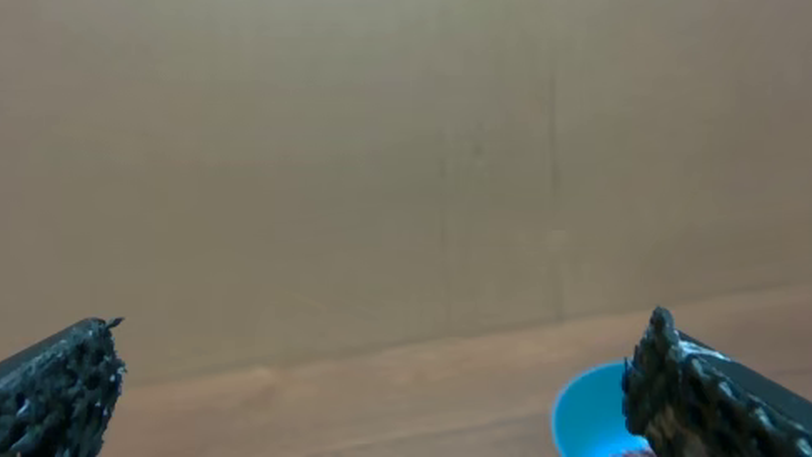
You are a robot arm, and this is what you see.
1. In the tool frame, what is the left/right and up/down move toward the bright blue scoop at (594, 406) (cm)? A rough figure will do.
16cm to the right / 28cm down
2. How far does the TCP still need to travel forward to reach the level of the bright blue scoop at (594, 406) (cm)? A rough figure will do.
22cm
